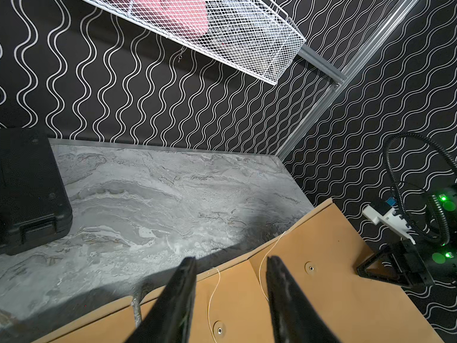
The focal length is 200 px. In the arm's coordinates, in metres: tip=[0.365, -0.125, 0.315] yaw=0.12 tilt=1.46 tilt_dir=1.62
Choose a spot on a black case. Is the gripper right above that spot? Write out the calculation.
Black case: at (11, 205)
Going straight down, the gripper lands: below the image
Offset right in the image ≈ -0.200 m
Offset up in the image ≈ 0.130 m
Image right, in the arm's axes = (cos(yaw), sin(yaw)) = (cos(0.12), sin(0.12)) = (0.993, 0.120)
Image up, in the arm's axes = (-sin(yaw), cos(yaw)) = (-0.120, 0.993)
Move = offset right × image right + offset up × image up = -0.200 × (0.993, 0.120) + 0.130 × (-0.120, 0.993) = (-0.214, 0.105) m
New position = tip + move = (0.365, -0.125) + (-0.214, 0.105) = (0.151, -0.020) m
Distance to move = √((-0.214)² + 0.105²) = 0.238 m
Lined up (within 0.02 m)? 0.238 ≥ 0.02, so no
